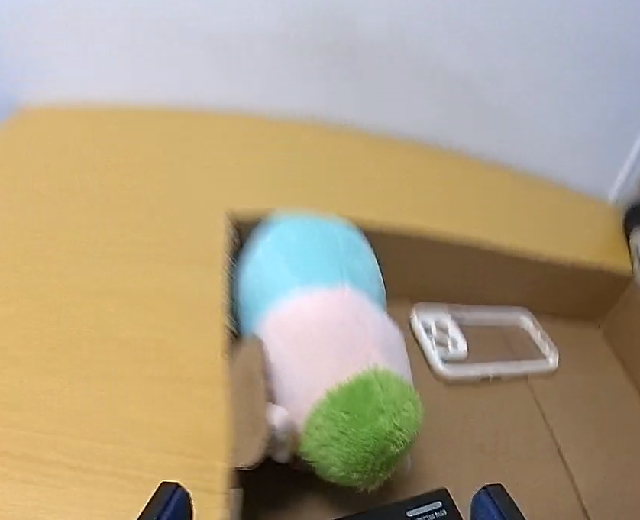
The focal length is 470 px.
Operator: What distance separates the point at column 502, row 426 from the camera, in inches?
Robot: Looks like 13.2 inches.
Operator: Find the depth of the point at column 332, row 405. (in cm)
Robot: I'd estimate 20.8 centimetres.
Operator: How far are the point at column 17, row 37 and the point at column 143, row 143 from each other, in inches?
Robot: ~15.7 inches
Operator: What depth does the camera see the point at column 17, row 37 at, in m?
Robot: 0.670 metres.
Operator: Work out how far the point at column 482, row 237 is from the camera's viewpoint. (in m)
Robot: I'd say 0.614 metres.
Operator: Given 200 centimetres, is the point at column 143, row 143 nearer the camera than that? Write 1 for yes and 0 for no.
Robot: 1
